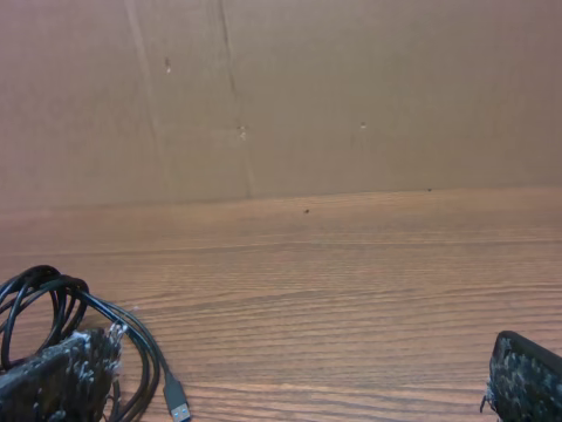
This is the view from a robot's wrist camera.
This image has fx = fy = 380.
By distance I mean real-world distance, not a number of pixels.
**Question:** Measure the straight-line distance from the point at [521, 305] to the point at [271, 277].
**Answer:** about 0.259 m

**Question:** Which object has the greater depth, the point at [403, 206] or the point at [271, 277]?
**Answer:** the point at [403, 206]

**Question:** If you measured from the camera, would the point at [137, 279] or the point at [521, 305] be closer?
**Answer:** the point at [521, 305]

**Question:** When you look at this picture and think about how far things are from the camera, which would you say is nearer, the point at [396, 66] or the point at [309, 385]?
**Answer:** the point at [309, 385]

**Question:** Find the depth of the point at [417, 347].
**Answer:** about 0.317 m

